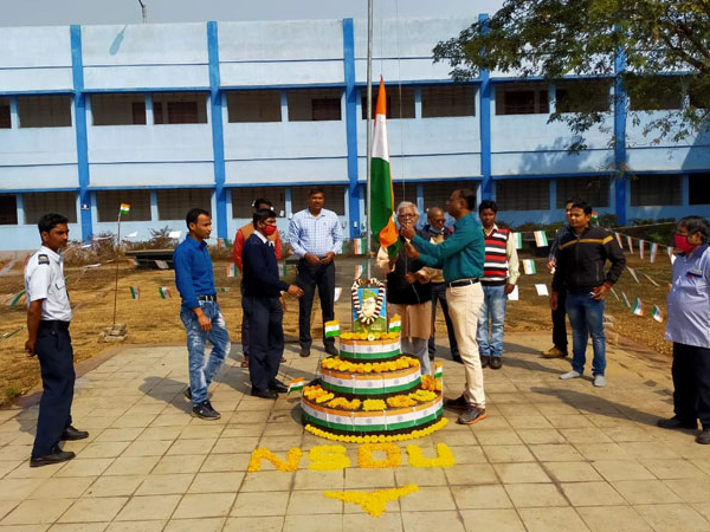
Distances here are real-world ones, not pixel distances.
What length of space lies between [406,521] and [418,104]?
2159cm

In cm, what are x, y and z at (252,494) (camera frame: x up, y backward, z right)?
(-146, -386, -65)

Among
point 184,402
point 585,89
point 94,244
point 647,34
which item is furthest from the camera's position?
point 94,244

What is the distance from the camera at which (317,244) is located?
24.6 feet

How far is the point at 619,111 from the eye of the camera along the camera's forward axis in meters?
22.7

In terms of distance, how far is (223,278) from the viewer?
17375 millimetres

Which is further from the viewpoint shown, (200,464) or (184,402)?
(184,402)

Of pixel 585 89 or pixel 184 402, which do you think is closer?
pixel 184 402

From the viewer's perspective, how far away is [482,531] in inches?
131

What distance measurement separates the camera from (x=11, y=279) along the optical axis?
735 inches

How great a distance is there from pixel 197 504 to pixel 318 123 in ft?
69.6

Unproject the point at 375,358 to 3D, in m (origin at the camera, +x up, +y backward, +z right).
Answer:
(-0.77, -5.04, 0.17)

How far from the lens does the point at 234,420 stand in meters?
5.36

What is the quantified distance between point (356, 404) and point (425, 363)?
1376mm

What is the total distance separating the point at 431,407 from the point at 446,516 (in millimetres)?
1439

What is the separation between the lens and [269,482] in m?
4.03

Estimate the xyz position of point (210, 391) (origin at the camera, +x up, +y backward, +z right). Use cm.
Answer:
(-131, -628, -150)

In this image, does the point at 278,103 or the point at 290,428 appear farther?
the point at 278,103

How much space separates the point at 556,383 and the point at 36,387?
5.61 meters

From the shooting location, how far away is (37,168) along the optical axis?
23835mm

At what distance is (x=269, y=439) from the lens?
16.0 ft

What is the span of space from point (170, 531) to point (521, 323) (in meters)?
7.45

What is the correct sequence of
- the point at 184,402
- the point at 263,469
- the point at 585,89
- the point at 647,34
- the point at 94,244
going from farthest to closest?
the point at 94,244, the point at 585,89, the point at 647,34, the point at 184,402, the point at 263,469
